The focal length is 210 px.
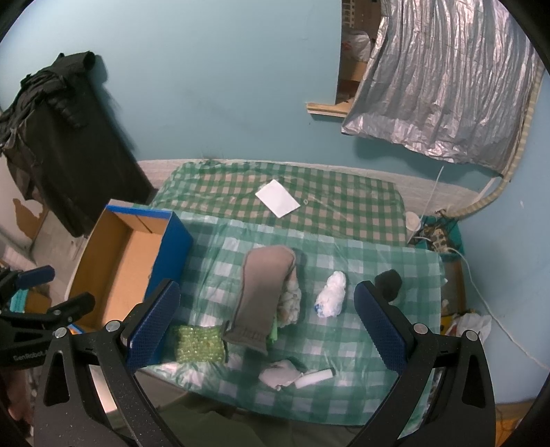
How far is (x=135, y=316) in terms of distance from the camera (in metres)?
0.071

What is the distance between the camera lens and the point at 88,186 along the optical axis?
735 millimetres

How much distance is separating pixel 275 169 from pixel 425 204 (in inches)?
34.99

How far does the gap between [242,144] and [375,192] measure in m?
0.647

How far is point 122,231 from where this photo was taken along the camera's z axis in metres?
0.464

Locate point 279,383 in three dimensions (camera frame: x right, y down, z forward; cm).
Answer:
(1.0, 25.7, 27.4)

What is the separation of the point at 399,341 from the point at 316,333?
33.5 cm

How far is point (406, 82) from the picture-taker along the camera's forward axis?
494 millimetres

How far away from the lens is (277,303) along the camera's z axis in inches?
13.27

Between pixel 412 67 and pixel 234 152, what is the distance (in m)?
0.851

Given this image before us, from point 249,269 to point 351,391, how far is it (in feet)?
1.045

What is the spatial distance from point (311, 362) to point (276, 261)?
20.4cm

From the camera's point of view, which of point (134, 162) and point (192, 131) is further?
point (134, 162)

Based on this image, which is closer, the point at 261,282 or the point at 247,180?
the point at 261,282

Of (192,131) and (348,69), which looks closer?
(348,69)

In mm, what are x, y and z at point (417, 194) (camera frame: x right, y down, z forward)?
(776, -155, 973)

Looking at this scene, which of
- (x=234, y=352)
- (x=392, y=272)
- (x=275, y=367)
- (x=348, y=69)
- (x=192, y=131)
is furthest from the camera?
(x=192, y=131)

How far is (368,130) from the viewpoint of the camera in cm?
65.7

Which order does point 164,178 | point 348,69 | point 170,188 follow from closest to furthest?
point 348,69, point 170,188, point 164,178

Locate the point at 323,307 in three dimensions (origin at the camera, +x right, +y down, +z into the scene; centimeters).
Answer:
(8.7, 14.7, 34.9)

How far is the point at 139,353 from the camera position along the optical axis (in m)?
0.061

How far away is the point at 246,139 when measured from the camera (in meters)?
0.894

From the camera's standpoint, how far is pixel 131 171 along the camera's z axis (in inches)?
41.03
